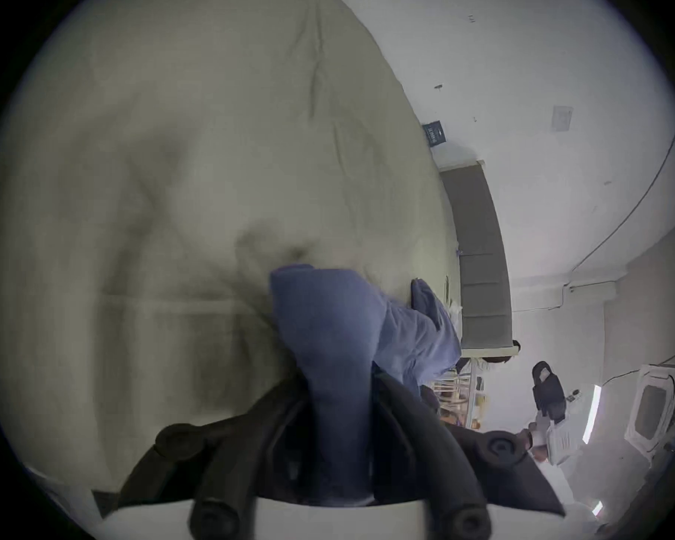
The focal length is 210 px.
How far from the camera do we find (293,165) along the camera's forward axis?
12.3 cm

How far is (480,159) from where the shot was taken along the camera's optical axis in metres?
1.105

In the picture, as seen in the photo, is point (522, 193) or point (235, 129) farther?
point (522, 193)

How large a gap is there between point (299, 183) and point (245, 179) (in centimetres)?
4.2

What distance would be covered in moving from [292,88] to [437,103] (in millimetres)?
1162

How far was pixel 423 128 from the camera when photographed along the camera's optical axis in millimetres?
993

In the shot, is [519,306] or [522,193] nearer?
[522,193]

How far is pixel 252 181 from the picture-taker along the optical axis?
3.87 inches

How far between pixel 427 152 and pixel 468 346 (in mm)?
954

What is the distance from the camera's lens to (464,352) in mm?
862

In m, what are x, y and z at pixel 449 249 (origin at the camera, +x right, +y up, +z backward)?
(0.505, 0.094, -0.861)

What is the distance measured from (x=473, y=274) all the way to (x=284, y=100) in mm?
1108

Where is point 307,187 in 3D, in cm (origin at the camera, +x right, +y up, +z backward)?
(-2.0, 5.6, -13.5)

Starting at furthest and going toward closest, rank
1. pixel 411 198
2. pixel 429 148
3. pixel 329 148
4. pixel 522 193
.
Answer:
pixel 522 193 > pixel 429 148 > pixel 411 198 > pixel 329 148

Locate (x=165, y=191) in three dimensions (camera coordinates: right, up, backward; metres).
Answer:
(-0.070, 0.032, -0.063)

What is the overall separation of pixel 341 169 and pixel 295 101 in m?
0.072

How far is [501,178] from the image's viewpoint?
1211mm

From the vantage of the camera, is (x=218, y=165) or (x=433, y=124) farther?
(x=433, y=124)

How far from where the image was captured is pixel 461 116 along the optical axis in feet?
2.776

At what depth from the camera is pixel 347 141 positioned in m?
0.190

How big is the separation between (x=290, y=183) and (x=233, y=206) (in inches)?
1.72

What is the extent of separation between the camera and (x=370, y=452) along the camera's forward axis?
2.69 inches

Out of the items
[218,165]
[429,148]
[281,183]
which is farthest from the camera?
[429,148]
